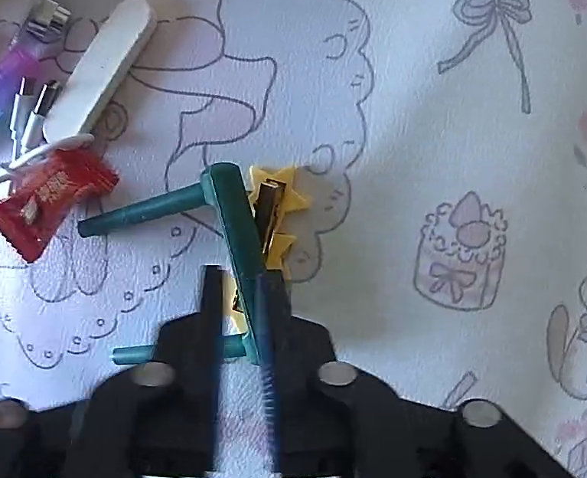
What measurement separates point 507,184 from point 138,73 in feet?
0.454

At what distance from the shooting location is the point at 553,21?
0.142 m

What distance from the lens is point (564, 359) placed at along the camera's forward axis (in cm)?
15.6

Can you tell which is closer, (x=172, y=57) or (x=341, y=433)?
(x=341, y=433)

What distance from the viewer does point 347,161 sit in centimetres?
15.4

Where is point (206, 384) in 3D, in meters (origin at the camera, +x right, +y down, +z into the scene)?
(-0.015, 0.026, 0.080)

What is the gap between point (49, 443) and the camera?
66 mm

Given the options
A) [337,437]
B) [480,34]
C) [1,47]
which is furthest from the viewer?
[1,47]

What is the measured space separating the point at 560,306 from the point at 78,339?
0.184 m

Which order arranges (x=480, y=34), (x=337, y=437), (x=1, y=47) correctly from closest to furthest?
(x=337, y=437), (x=480, y=34), (x=1, y=47)

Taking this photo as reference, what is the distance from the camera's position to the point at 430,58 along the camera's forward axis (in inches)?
5.80

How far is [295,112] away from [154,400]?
10.9cm

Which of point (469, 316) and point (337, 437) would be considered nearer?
point (337, 437)

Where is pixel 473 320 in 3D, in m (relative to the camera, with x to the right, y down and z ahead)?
(0.063, 0.030, 0.155)

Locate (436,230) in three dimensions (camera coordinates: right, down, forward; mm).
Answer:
(48, -2, 153)

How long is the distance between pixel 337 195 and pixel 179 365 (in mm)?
89

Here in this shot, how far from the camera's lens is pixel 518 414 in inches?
6.21

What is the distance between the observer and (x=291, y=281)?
0.522ft

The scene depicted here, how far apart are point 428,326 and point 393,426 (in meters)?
0.091

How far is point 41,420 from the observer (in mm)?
68

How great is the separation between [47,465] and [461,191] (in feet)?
0.458

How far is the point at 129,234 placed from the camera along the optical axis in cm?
16.5
